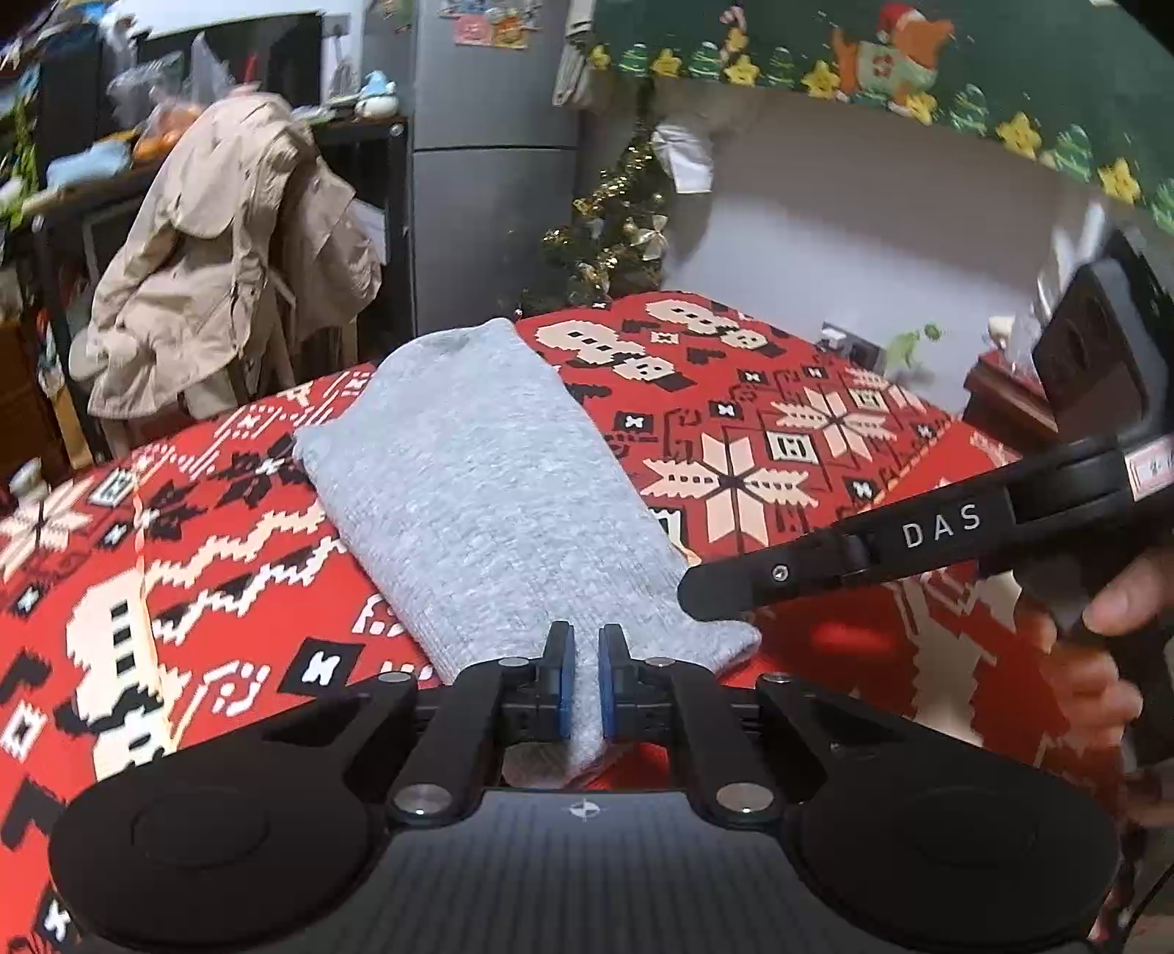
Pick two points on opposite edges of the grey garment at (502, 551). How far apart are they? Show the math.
Physical size ≈ 10.7 cm
Edges: (403, 622), (621, 468)
Size in the image = √((621 − 403)² + (622 − 468)²) = 267 px
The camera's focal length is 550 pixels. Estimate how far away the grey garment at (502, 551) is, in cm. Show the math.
Distance from the camera = focal length × physical size ÷ size in the image = 550 × 10.7 ÷ 267 = 22.0 cm
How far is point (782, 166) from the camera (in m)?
0.977
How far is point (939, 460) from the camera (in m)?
0.329
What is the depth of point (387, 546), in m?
0.204
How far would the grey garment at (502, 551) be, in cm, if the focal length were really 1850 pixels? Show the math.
Distance from the camera = focal length × physical size ÷ size in the image = 1850 × 10.7 ÷ 267 = 74.1 cm
